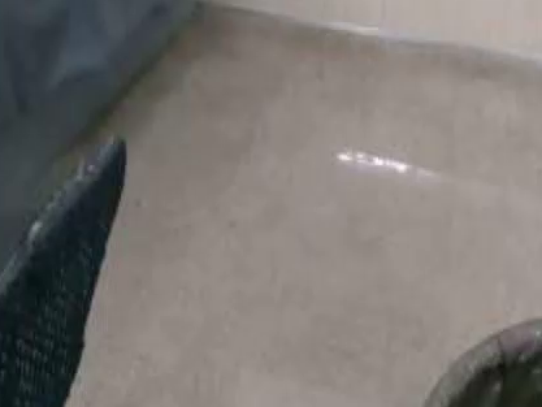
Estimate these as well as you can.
Input: How far back from the lens is point (148, 286)?
a) 54 inches b) 30 inches
Output: b
Input: Which object has the greater depth, point (333, 11) or point (528, 368)?
a) point (333, 11) b) point (528, 368)
Output: a
Input: How far away from the viewer does point (521, 353) sit?
a) 28 inches b) 14 inches
Output: b
Input: What distance is there between point (333, 11) and point (521, 353)?
a) 77 inches b) 41 inches
Output: b
Input: Where along the depth axis is point (51, 163), counting from the camera?
a) 37 inches b) 18 inches
Output: a
Input: Estimate the distance between the camera and point (473, 12).
a) 50 inches b) 72 inches c) 104 inches d) 34 inches
Output: a
